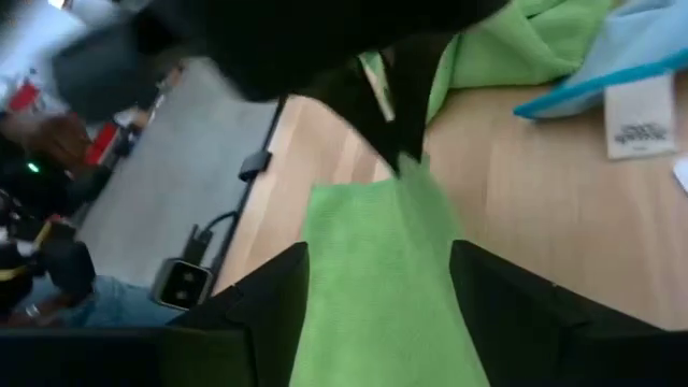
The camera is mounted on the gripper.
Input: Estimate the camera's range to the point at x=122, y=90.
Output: About 0.097 m
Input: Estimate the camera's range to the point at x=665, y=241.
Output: About 0.144 m
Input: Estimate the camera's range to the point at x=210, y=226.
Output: About 0.386 m
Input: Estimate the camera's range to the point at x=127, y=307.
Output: About 0.730 m
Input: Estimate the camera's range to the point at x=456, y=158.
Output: About 0.236 m
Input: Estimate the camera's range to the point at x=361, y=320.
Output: About 0.224 m
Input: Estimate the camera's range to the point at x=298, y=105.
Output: About 0.434 m
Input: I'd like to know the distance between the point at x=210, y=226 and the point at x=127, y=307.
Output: About 0.506 m
